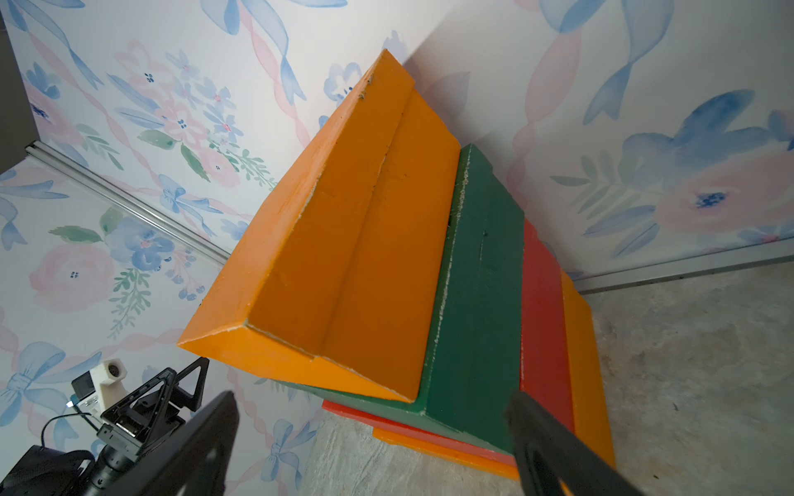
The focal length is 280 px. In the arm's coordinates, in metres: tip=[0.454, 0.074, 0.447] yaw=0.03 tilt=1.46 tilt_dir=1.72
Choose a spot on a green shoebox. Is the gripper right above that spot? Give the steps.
Green shoebox: pixel (469, 374)
Spot straight below the gripper: below the picture
Offset right in the picture ≈ -0.022 m
Offset up in the picture ≈ 0.070 m
Picture right, in the arm's axes = (cos(yaw), sin(yaw)) = (cos(0.03), sin(0.03)) = (1.000, 0.030)
Picture up, in the arm's axes = (-sin(yaw), cos(yaw)) = (-0.030, 1.000)
Move = offset right × picture right + offset up × picture up = -0.022 × (1.000, 0.030) + 0.070 × (-0.030, 1.000) = (-0.024, 0.069) m
Target = tip + move = (0.454, 0.074) + (-0.024, 0.069) = (0.430, 0.143) m
Length of the move = √((-0.024)² + 0.069²) = 0.073 m
Lined up (within 0.02 m)? 0.073 ≥ 0.02, so no
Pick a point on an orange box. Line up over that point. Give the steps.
Orange box: pixel (315, 312)
Spot straight below the gripper: below the picture
Offset right in the picture ≈ -0.033 m
Offset up in the picture ≈ 0.051 m
Picture right, in the arm's axes = (cos(yaw), sin(yaw)) = (cos(0.03), sin(0.03)) = (1.000, 0.030)
Picture up, in the arm's axes = (-sin(yaw), cos(yaw)) = (-0.030, 1.000)
Move = offset right × picture right + offset up × picture up = -0.033 × (1.000, 0.030) + 0.051 × (-0.030, 1.000) = (-0.035, 0.050) m
Target = tip + move = (0.454, 0.074) + (-0.035, 0.050) = (0.419, 0.124) m
Length of the move = √((-0.035)² + 0.050²) = 0.061 m
Lined up before moving (within 0.02 m)? 0.061 ≥ 0.02, so no
